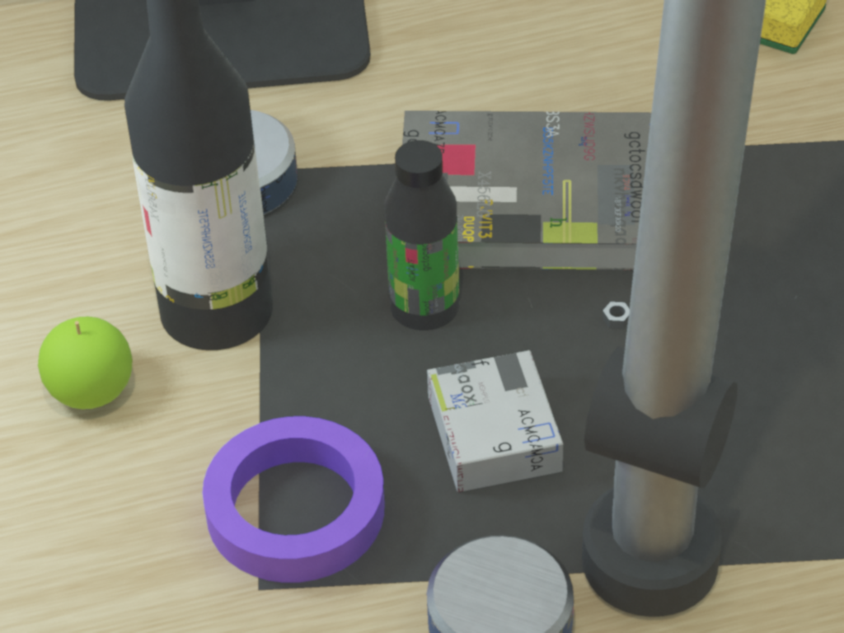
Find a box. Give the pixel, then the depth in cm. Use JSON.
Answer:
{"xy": [494, 421], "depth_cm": 137.9}

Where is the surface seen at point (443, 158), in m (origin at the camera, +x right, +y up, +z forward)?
(0.015, 0.109, 1.544)

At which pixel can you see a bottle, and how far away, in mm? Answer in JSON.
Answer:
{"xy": [422, 239], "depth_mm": 1408}

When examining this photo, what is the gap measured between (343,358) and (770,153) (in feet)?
1.15

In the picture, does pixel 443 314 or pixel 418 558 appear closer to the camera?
pixel 418 558

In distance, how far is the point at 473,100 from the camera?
5.327ft

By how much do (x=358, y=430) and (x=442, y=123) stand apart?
0.27m

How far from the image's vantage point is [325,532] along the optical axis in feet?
4.36

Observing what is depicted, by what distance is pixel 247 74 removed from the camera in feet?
5.37

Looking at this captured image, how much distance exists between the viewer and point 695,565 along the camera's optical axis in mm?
1292

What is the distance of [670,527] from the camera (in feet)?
4.17

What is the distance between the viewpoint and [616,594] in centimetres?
130.1

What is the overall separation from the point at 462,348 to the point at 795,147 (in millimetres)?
302

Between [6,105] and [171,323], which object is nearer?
[171,323]

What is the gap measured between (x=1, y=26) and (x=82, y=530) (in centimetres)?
49.5

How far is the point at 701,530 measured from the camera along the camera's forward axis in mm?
1309

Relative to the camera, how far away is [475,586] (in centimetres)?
128.6

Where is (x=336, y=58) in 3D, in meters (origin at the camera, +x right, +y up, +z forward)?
(-0.063, 0.190, 1.645)

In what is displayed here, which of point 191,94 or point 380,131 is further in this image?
point 380,131
